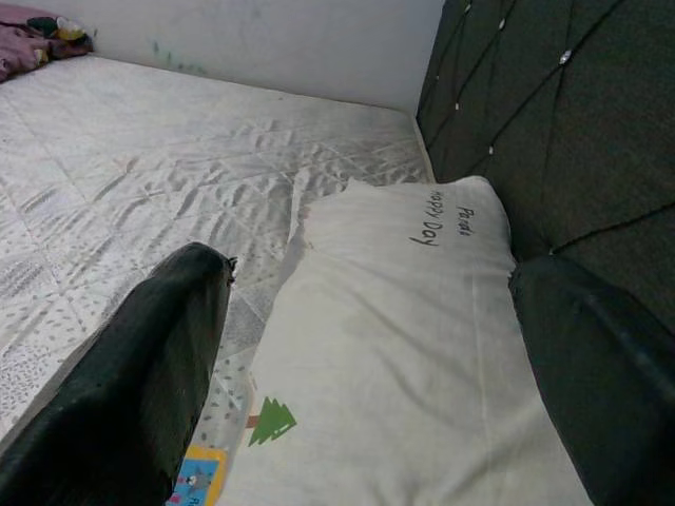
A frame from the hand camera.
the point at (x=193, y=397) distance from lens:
8.2 cm
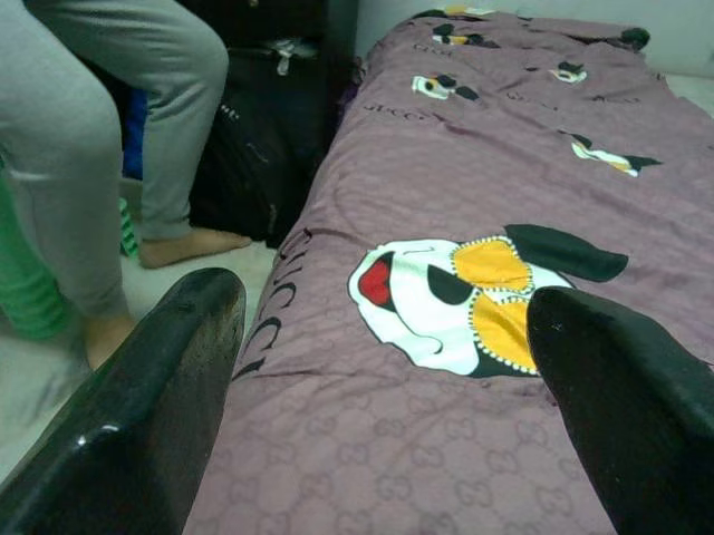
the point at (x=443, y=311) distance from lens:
34.2 cm
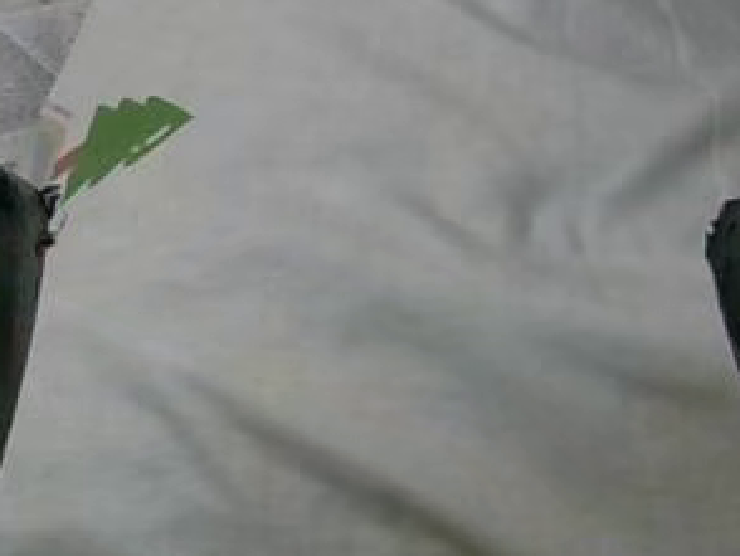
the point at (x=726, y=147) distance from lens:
26.8 cm
